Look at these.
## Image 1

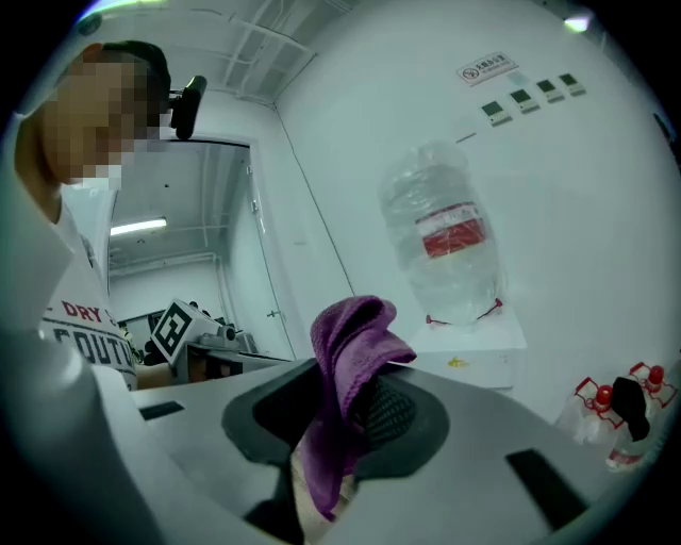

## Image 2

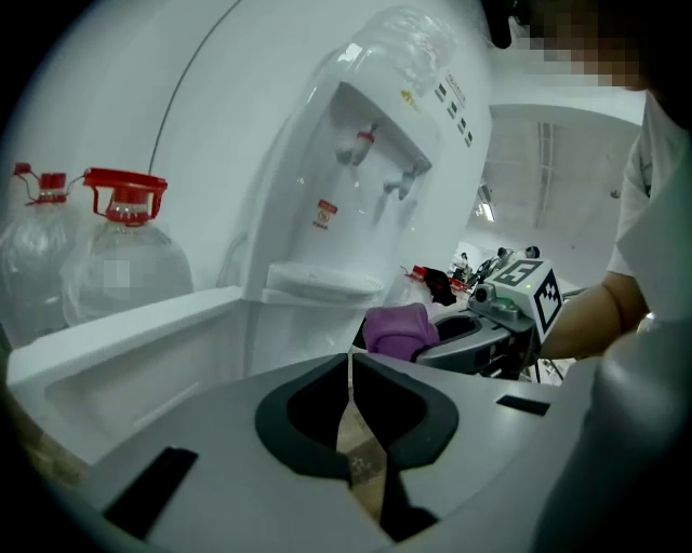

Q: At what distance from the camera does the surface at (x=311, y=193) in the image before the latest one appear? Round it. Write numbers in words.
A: ninety-two centimetres
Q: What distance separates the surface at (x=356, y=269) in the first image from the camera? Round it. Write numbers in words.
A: seventy-eight centimetres
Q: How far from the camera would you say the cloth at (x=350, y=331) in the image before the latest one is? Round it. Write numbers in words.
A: nine centimetres
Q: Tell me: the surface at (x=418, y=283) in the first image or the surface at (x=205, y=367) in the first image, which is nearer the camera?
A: the surface at (x=205, y=367) in the first image
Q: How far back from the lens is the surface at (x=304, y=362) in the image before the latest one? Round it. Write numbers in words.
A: nine centimetres
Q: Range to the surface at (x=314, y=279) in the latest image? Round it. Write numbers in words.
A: twenty-three centimetres
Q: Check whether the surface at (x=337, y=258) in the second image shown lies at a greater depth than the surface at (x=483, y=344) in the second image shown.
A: yes
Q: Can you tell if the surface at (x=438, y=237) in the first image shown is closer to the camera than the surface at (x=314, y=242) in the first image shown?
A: yes
